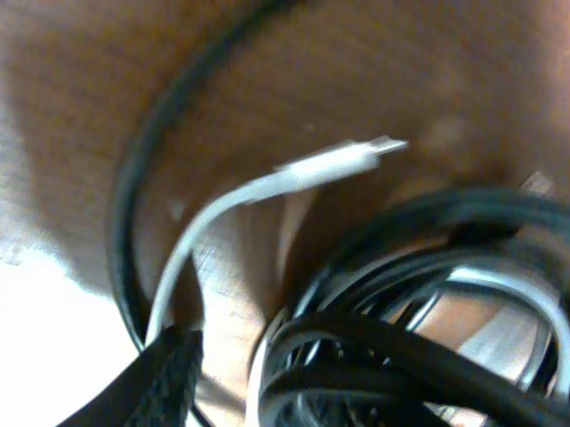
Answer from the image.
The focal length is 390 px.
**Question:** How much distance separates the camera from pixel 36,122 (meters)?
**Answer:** 0.064

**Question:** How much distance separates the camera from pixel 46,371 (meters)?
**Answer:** 0.091

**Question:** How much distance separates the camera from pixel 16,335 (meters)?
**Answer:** 0.083

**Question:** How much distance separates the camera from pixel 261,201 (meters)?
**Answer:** 0.085

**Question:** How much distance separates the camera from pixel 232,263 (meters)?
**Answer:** 0.091

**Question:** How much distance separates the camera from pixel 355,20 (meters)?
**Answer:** 0.072

